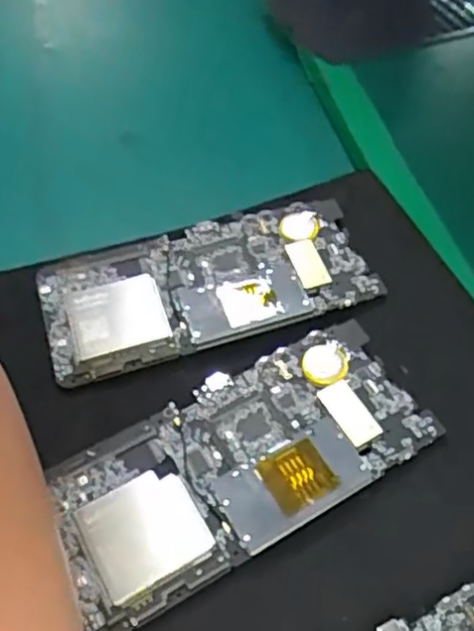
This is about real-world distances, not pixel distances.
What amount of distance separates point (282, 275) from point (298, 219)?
0.124ft

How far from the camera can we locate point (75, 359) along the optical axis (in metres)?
0.309

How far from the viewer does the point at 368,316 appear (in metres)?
0.321

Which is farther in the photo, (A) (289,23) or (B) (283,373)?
(A) (289,23)

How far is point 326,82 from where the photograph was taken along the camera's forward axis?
1.397ft

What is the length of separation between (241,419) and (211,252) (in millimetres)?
93

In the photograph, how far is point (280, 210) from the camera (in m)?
0.356

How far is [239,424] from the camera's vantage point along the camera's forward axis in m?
0.287

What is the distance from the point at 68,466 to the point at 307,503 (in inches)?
3.79

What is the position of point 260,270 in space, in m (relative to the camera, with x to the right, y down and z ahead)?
(0.012, -0.022, 0.336)

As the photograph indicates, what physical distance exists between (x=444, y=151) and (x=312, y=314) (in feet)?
1.058

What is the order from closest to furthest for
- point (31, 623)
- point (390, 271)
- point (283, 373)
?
1. point (31, 623)
2. point (283, 373)
3. point (390, 271)

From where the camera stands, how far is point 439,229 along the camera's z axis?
0.404 metres

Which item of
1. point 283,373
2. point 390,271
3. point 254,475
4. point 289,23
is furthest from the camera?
point 289,23

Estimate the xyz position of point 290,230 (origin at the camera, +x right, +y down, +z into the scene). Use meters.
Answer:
(0.028, -0.043, 0.349)

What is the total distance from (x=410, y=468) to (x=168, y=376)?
0.364 ft

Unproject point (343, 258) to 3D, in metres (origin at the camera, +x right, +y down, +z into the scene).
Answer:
(0.053, -0.028, 0.335)

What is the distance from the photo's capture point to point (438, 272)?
1.055ft

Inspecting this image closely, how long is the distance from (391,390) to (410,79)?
0.896ft

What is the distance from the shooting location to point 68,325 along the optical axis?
0.321 metres

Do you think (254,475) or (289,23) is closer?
(254,475)

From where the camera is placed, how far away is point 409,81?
47.4 cm

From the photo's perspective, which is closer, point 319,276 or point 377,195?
point 319,276
